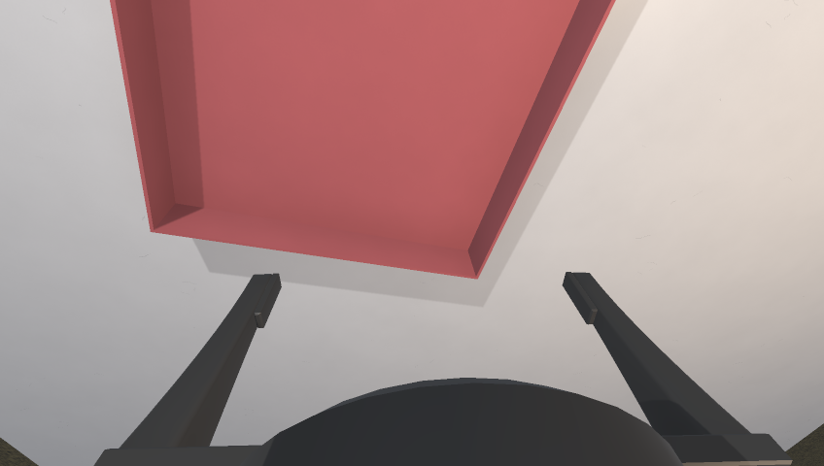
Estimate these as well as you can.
From the current fingertip position, the tray at [347, 119] is reached by moving 0.041 m to the left, 0.027 m up and 0.133 m forward.
In the gripper's frame, the spot at pixel [461, 112] sits relative to its pointing line, up or down, at 0.030 m up.
For the fingers to line up with the spot at pixel [500, 264], the hand should shift 0.079 m to the right.
The remaining forward travel before the fingers are even with the spot at pixel [500, 264] is 0.158 m.
